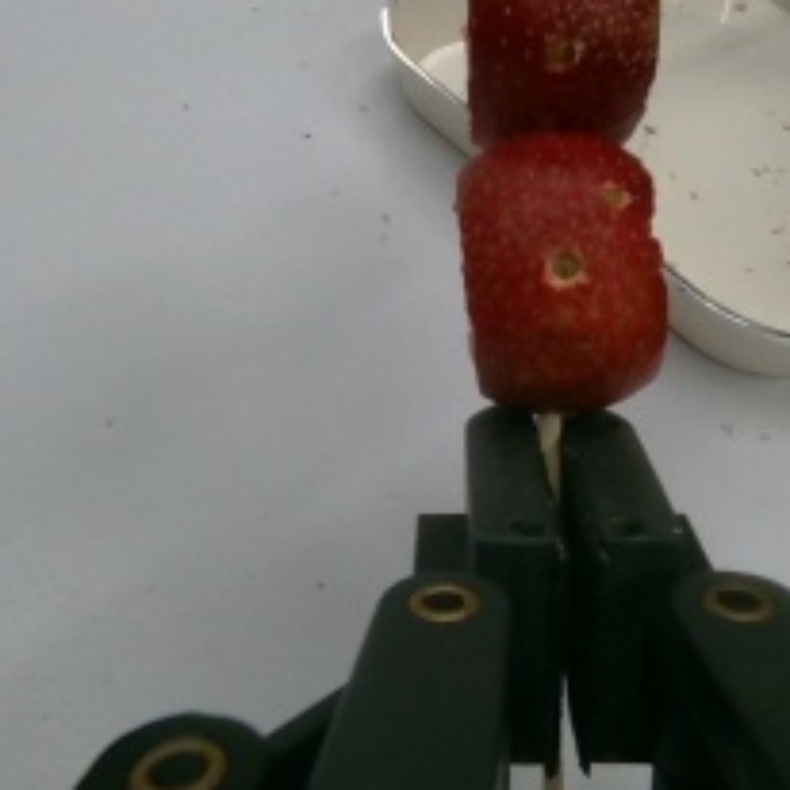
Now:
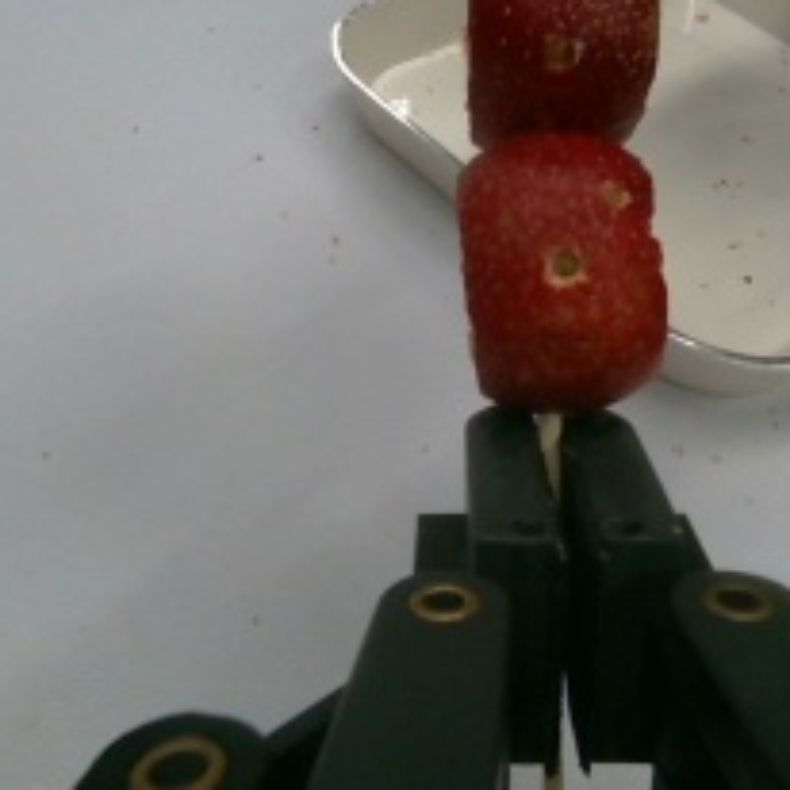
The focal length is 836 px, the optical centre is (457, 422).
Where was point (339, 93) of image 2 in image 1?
[388, 74]
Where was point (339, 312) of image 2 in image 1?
[391, 288]
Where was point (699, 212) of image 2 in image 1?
[743, 198]
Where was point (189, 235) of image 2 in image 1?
[242, 210]
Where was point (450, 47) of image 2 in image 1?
hidden
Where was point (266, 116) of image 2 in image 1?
[313, 96]
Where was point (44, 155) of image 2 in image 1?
[96, 129]
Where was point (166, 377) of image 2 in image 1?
[224, 348]
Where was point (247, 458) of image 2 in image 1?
[306, 428]
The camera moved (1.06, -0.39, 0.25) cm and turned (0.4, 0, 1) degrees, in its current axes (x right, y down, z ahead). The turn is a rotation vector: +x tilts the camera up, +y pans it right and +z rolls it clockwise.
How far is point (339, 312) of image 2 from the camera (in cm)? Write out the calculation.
Same point in image 1: (391, 288)
Lens distortion: small
With the camera's turn undone = (391, 288) rotated by (-0.4, 0, -1) degrees = (389, 295)
Parallax in x = 389 - 339 = 50 px
Pixels from centre = 389 - 457 = -68 px
Depth = (focal length × move right - pixels from centre × move ahead) / parallax = (836 × 1.06 - (-68) × 0.25) / 50 = (886.16 - (-17)) / 50 = 903.16 / 50 = 18.1 cm
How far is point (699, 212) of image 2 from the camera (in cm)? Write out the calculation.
Same point in image 1: (743, 198)
Lens distortion: small
With the camera's turn undone = (743, 198) rotated by (-0.4, 0, -1) degrees = (739, 199)
Parallax in x = 739 - 699 = 40 px
Pixels from centre = 739 - 457 = 282 px
Depth = (focal length × move right - pixels from centre × move ahead) / parallax = (836 × 1.06 - 282 × 0.25) / 40 = (886.16 - 70.5) / 40 = 815.66 / 40 = 20.4 cm
